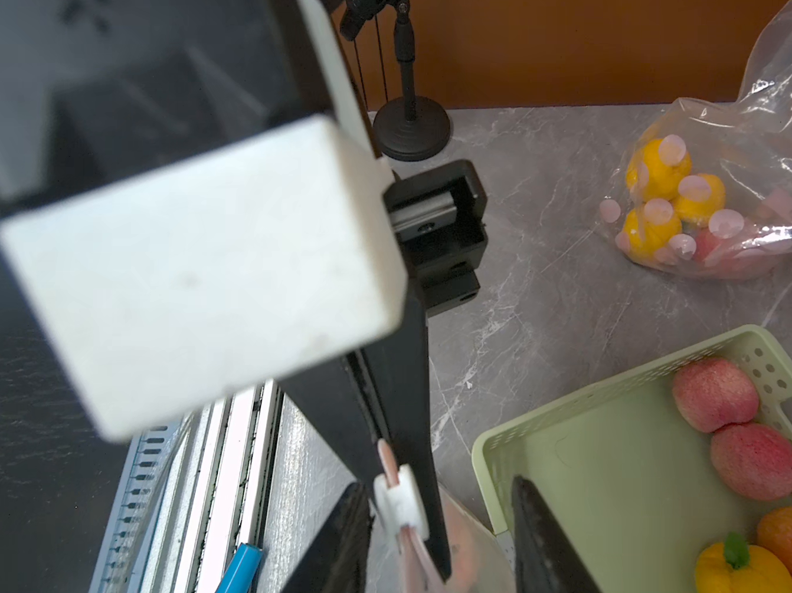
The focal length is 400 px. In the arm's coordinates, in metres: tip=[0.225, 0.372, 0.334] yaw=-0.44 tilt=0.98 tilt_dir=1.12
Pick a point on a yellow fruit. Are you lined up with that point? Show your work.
Yellow fruit: at (745, 585)
Spot straight below the gripper: (440, 505)
Gap right in the picture ≈ 0.236 m
Gap up in the picture ≈ -0.040 m
Picture right, in the arm's axes = (cos(yaw), sin(yaw)) = (cos(-0.44), sin(-0.44)) = (0.905, -0.426)
Picture up, in the arm's axes = (-sin(yaw), cos(yaw)) = (0.426, 0.905)
Move = gap right * picture right + gap up * picture up = 0.236 * (0.905, -0.426) + (-0.040) * (0.426, 0.905) = (0.197, -0.137) m
New position = tip + move = (0.225, 0.372) + (0.197, -0.137) = (0.422, 0.235) m
Length of the move = sqrt(0.197^2 + (-0.137)^2) = 0.240 m
Lined up (within 0.02 m)? 0.240 >= 0.02, so no
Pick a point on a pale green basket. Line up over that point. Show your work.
Pale green basket: at (611, 455)
Spot straight below the gripper: (440, 505)
Gap right in the picture ≈ 0.173 m
Gap up in the picture ≈ 0.051 m
Picture right, in the arm's axes = (cos(yaw), sin(yaw)) = (cos(-0.44), sin(-0.44)) = (0.905, -0.426)
Picture up, in the arm's axes = (-sin(yaw), cos(yaw)) = (0.426, 0.905)
Move = gap right * picture right + gap up * picture up = 0.173 * (0.905, -0.426) + 0.051 * (0.426, 0.905) = (0.178, -0.028) m
New position = tip + move = (0.225, 0.372) + (0.178, -0.028) = (0.403, 0.344) m
Length of the move = sqrt(0.178^2 + (-0.028)^2) = 0.180 m
Lined up to begin with (within 0.02 m)? 0.180 >= 0.02, so no
